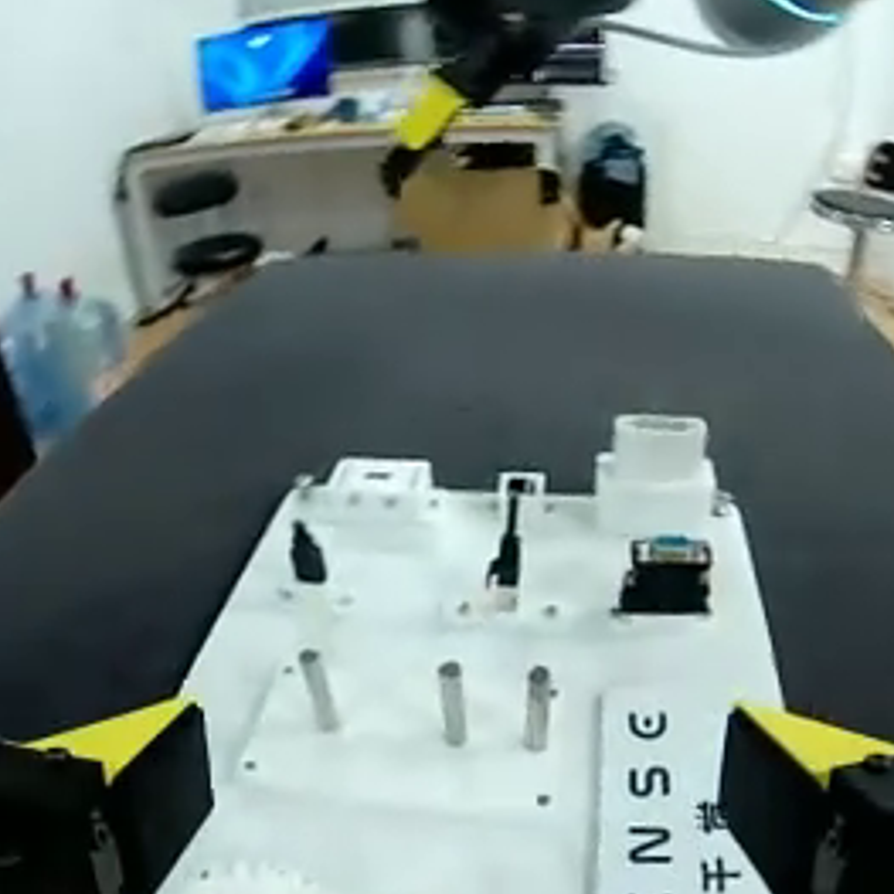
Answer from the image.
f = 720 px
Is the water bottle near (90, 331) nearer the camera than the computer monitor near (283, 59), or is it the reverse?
water bottle
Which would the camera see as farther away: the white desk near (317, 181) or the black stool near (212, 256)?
white desk
